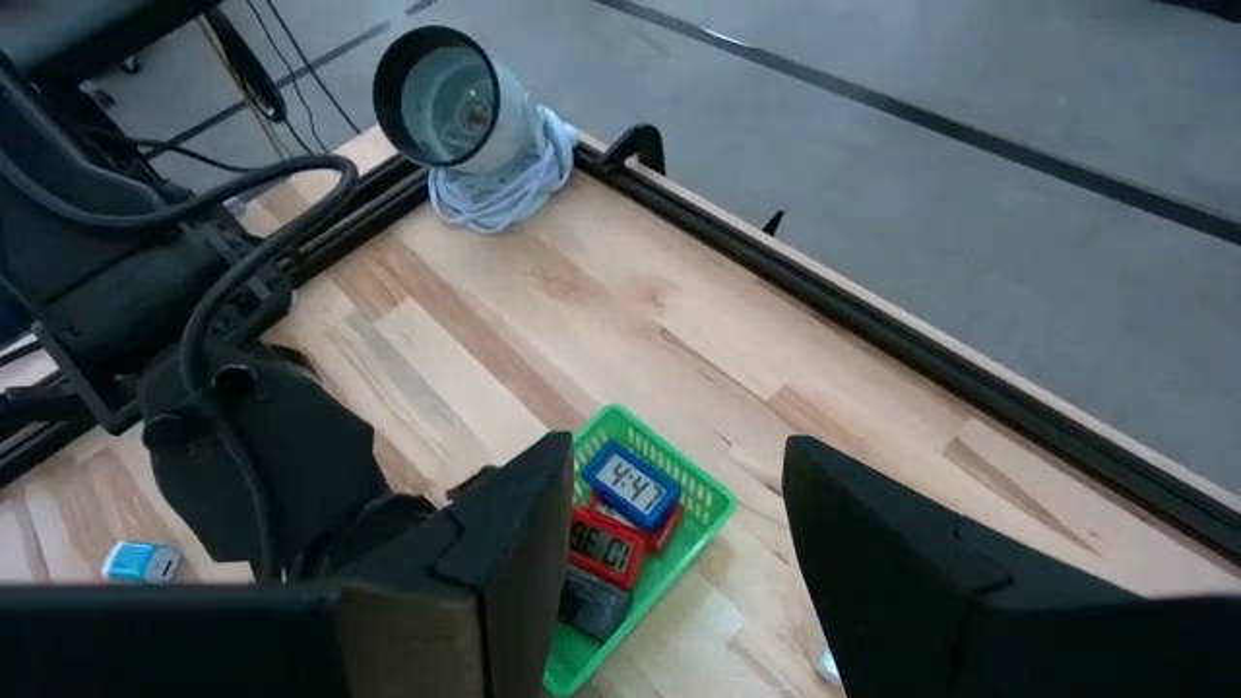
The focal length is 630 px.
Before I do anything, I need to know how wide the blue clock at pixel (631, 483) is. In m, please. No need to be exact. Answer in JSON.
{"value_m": 0.04}
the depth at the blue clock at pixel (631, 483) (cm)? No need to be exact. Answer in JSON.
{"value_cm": 43}
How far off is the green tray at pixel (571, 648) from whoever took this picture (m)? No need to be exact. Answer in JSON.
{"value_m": 0.40}
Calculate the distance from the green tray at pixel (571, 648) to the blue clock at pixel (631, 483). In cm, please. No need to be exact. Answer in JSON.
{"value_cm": 11}
